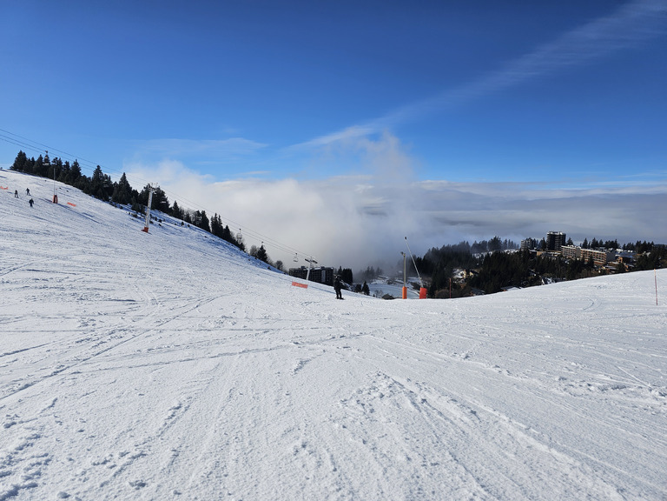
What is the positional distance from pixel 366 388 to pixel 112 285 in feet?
40.7

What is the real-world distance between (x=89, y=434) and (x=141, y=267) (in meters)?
17.5

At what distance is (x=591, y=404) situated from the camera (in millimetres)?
4504

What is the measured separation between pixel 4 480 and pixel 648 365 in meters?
8.78

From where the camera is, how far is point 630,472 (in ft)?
10.2

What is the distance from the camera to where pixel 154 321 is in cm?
887

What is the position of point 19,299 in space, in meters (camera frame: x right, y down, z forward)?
(-8.85, 1.38, 9.94)

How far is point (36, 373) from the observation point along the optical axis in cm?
498

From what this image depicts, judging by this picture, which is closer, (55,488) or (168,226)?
(55,488)

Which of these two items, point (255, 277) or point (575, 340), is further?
point (255, 277)

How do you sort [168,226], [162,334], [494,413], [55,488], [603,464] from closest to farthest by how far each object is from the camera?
[55,488] < [603,464] < [494,413] < [162,334] < [168,226]

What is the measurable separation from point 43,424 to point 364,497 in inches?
131

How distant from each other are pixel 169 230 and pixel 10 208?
67.7 feet

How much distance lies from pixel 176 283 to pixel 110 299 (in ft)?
16.8

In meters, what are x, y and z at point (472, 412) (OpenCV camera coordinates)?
(1.64, 1.92, 4.18)

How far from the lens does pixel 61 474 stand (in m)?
2.84

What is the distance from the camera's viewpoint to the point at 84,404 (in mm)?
4086

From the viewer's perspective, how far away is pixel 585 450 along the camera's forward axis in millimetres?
3443

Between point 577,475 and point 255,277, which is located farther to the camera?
point 255,277

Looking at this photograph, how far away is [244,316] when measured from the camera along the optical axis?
1025 centimetres

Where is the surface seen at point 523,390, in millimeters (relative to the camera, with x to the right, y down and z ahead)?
(2655, 1950, 4934)

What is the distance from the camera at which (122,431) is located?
11.5 ft

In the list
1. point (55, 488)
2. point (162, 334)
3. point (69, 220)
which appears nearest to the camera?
point (55, 488)
